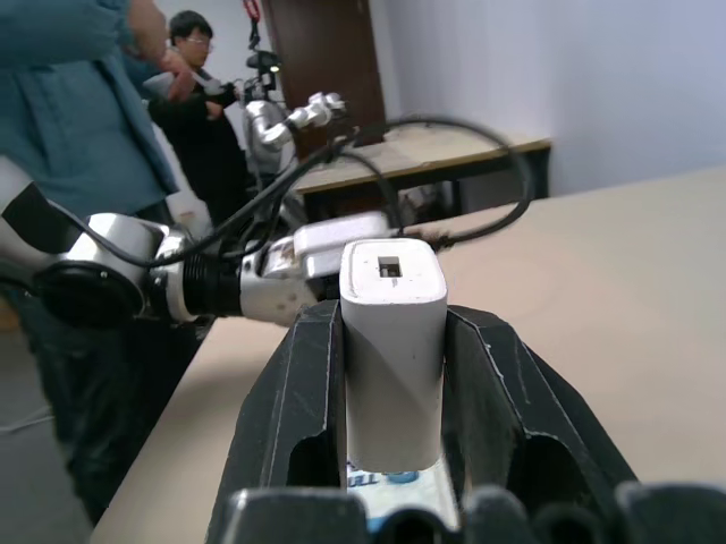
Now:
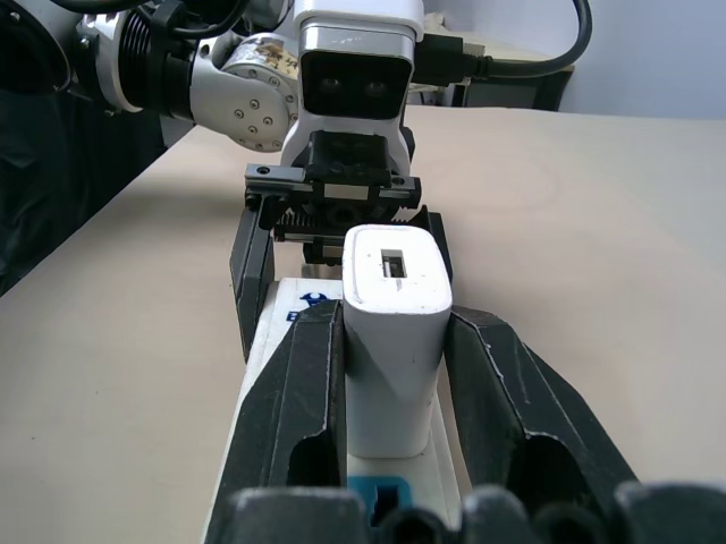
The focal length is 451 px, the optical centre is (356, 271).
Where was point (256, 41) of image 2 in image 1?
[281, 247]
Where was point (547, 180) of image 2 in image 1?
[550, 283]
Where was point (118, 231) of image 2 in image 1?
[188, 426]
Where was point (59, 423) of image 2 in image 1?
out of view
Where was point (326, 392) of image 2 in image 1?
on the gripper
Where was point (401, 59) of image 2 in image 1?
hidden
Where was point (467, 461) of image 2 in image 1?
on the gripper
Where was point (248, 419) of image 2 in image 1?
on the gripper
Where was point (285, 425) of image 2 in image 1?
on the gripper
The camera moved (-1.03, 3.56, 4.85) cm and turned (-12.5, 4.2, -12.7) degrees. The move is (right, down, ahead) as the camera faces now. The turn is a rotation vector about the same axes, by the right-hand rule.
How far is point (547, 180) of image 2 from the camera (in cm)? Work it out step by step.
Same point in image 1: (550, 283)
Lens distortion: small
Without the rotation = (550, 283) rotated by (12.5, -4.2, 12.7) degrees = (517, 224)
Parallax in y = 224 − 180 = 44 px
Pixels from centre = 224 − 271 = -47 px
Depth = (focal length × move down − pixels from centre × move ahead) / parallax = (451 × 3.56 − (-47) × 4.85) / 44 = (1605.56 − (-227.95)) / 44 = 1833.51 / 44 = 41.7 cm
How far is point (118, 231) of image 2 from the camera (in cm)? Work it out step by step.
Same point in image 1: (188, 426)
Lens distortion: small
Without the rotation = (188, 426) rotated by (12.5, -4.2, 12.7) degrees = (138, 283)
Parallax in y = 283 − 231 = 52 px
Pixels from centre = 283 − 271 = 12 px
Depth = (focal length × move down − pixels from centre × move ahead) / parallax = (451 × 3.56 − 12 × 4.85) / 52 = (1605.56 − 58.2) / 52 = 1547.36 / 52 = 29.8 cm
